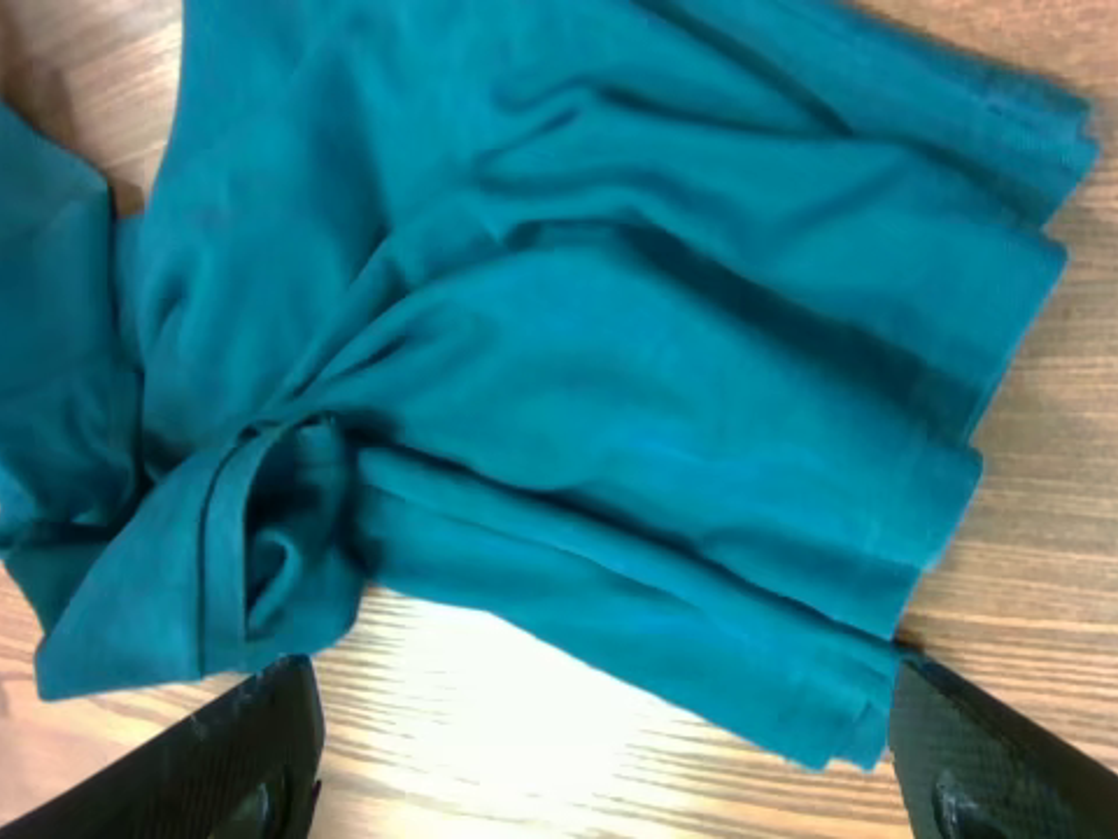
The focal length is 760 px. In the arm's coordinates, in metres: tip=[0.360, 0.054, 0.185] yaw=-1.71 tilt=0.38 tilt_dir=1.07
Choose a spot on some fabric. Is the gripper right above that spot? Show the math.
Fabric: pixel (532, 339)
Where the gripper would land: (798, 395)
Gap right in the picture ≈ -0.103 m
Gap up in the picture ≈ 0.006 m
Picture right, in the arm's axes = (cos(yaw), sin(yaw)) = (cos(-1.71), sin(-1.71)) = (-0.139, -0.990)
Picture up, in the arm's axes = (-sin(yaw), cos(yaw)) = (0.990, -0.139)
Move = gap right × picture right + gap up × picture up = -0.103 × (-0.139, -0.990) + 0.006 × (0.990, -0.139) = (0.020, 0.101) m
Target = tip + move = (0.360, 0.054) + (0.020, 0.101) = (0.380, 0.155) m
Distance to move = √(0.020² + 0.101²) = 0.103 m
Lined up (within 0.02 m)? 0.103 ≥ 0.02, so no
